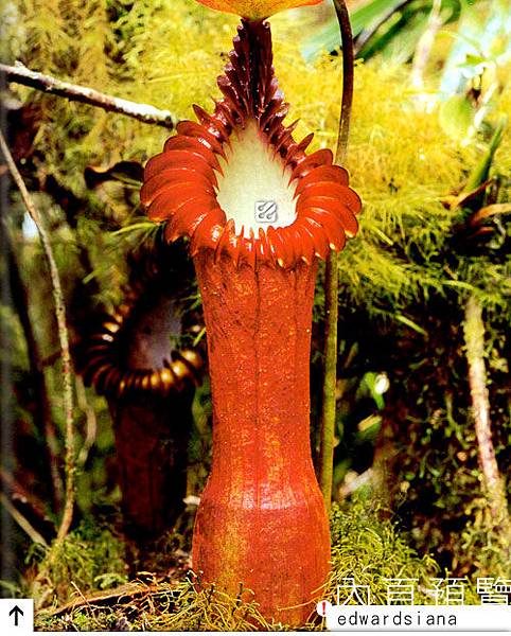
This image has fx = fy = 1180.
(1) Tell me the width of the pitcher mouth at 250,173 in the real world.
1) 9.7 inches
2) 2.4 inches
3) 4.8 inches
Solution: 3
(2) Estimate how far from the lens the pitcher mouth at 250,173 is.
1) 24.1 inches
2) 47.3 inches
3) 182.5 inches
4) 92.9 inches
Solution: 1
